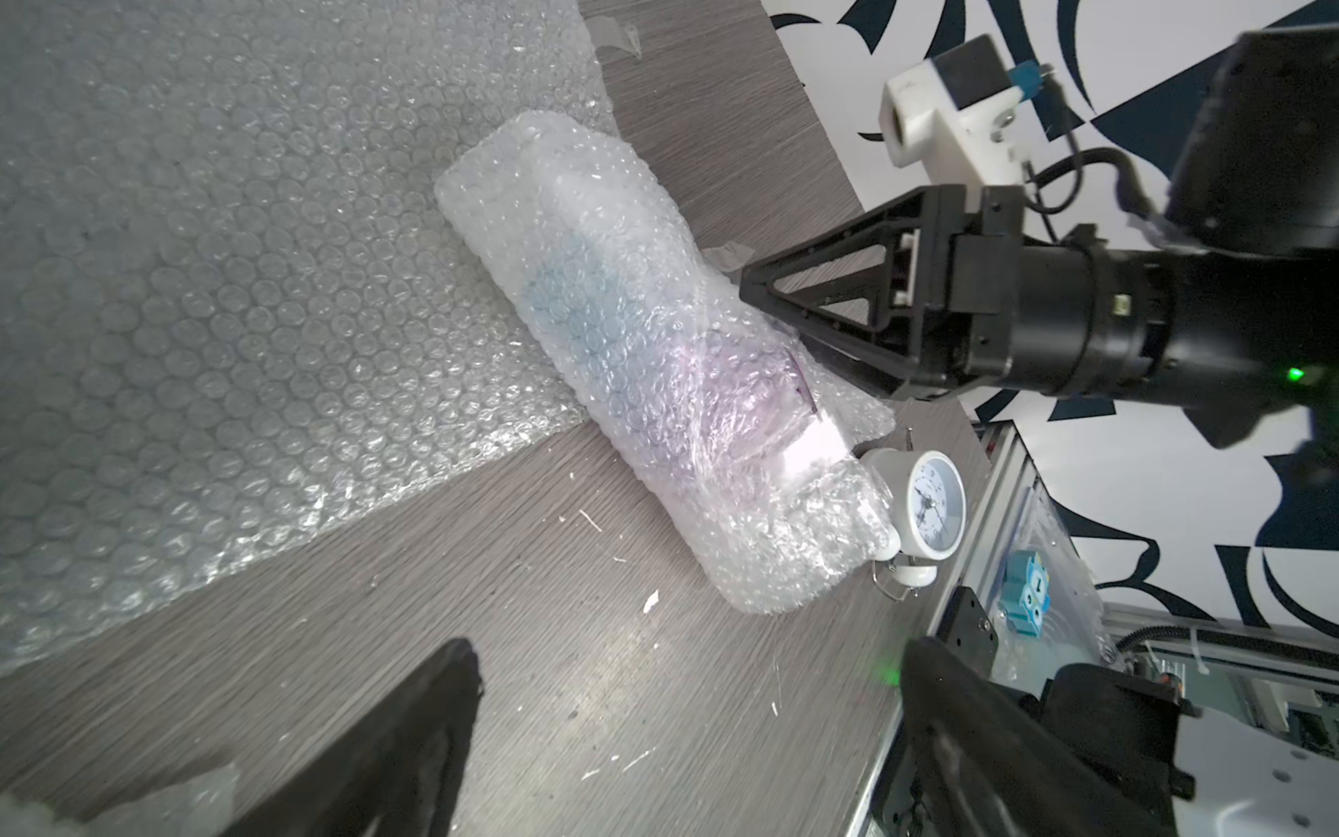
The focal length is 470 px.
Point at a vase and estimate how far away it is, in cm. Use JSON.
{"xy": [731, 377], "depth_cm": 19.5}
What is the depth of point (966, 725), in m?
0.07
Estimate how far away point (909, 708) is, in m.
0.10
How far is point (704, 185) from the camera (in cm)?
33.7
